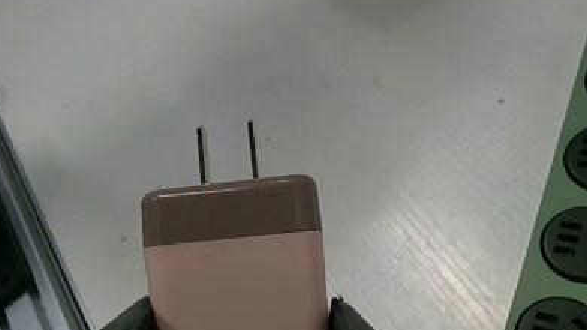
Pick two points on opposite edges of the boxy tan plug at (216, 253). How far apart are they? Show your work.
Physical size ≈ 4.0 cm
Edge pixels: (146, 259), (322, 244)
Size in the image = √((322 - 146)² + (259 - 244)²) = 177 px
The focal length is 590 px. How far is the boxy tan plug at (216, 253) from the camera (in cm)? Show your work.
Distance from the camera = focal length × physical size / size in the image = 590 × 4.0 / 177 = 13.3 cm
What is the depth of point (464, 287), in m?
0.305
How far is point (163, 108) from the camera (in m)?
0.433
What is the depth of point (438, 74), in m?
0.358
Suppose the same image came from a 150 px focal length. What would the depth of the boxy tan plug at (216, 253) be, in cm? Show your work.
Distance from the camera = focal length × physical size / size in the image = 150 × 4.0 / 177 = 3.4 cm
